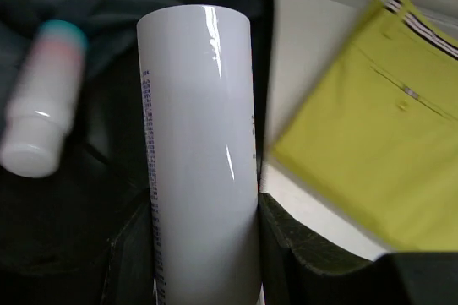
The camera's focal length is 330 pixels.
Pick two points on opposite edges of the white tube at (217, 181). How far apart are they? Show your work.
Actual size ≈ 3.9 cm
Edges: (150, 185), (257, 180)
Size in pixels = √((257 − 150)² + (185 − 180)²) = 107 px
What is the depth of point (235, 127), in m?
0.112
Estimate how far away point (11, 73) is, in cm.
30.9
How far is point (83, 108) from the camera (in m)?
0.291
